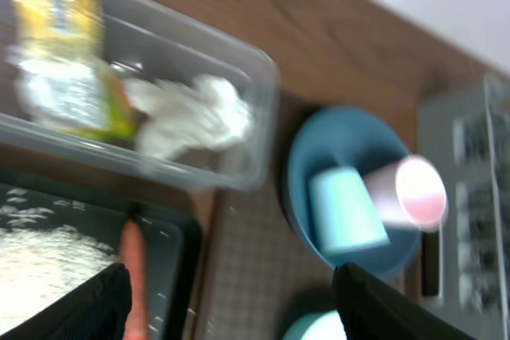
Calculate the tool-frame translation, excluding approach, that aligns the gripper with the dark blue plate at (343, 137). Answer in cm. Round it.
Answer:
Shift 15 cm to the right and 7 cm down.
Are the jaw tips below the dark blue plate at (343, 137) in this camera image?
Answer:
Yes.
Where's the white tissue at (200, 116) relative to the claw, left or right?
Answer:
Should be left.
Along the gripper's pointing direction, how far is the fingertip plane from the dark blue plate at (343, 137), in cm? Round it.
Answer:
I'd say 31 cm.
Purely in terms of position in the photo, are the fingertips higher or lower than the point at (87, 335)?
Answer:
In the photo, the fingertips appear higher than the point at (87, 335).
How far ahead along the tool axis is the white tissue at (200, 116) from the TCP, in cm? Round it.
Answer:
That'd be 21 cm.
